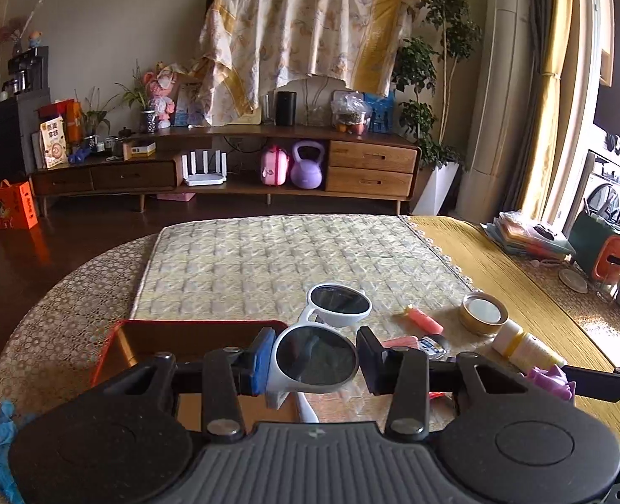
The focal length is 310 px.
### Find how much deeper the spot at [298, 95] is than the spot at [132, 166] in this image. Measure in meters.
Depth difference is 0.23 m.

### need distance the spot at [132, 166] to the spot at [325, 417]
Measure in meters.
About 1.72 m.

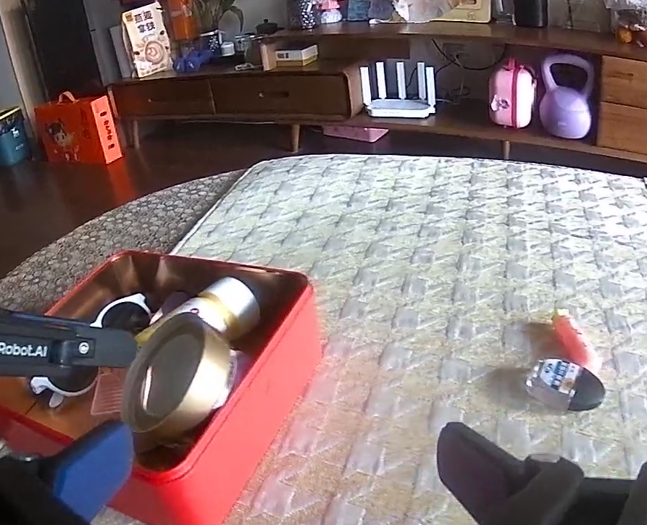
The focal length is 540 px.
### Find how much deeper the spot at [130, 126] is than the spot at [5, 334] in this image. Measure in meters.
Depth difference is 2.16 m.

### need distance the spot at [483, 297] to the spot at [130, 126]
Measure in meters.
About 2.25 m.

